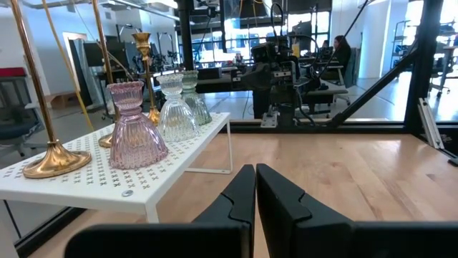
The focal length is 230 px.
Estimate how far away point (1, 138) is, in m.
2.704
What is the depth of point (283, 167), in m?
0.530
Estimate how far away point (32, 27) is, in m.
4.571
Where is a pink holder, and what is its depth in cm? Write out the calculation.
Position in the image: (134, 129)
Endpoints: (137, 81), (139, 167)
Size in pixels = √((139 - 137)² + (167 - 81)²) = 86 px
True size ≈ 9.6 cm
Distance = focal length × true size / size in pixels = 230 × 9.6 / 86 = 25.7 cm
